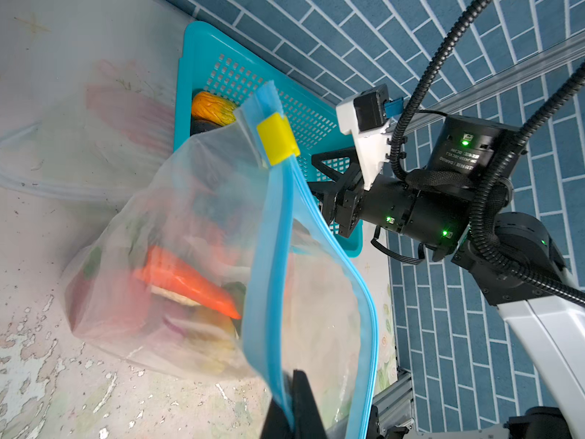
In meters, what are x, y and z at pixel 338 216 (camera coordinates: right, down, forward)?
(0.056, -0.001, 0.303)

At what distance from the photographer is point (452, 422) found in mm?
652

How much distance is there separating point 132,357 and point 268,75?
1.340ft

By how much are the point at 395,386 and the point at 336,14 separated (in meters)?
0.851

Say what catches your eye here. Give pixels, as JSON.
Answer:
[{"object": "yellow slider", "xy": [277, 138]}, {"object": "carrot", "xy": [184, 277]}, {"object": "light-blue zipper", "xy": [271, 266]}]

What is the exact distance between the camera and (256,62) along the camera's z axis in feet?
1.225

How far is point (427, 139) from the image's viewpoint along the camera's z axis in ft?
2.540

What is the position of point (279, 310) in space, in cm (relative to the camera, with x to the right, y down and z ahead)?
(-0.5, 2.9, 8.2)

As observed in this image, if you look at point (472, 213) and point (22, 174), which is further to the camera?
point (22, 174)

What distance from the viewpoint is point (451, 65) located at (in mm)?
605

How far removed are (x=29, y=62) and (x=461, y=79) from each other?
0.823 m

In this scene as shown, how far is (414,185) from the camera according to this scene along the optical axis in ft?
0.847

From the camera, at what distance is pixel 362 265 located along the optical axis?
26.36 inches

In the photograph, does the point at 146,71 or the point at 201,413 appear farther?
the point at 146,71

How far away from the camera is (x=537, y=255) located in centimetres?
22.2

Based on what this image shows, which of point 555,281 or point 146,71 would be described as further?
point 146,71

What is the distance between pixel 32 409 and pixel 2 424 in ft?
0.071

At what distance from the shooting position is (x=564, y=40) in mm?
562
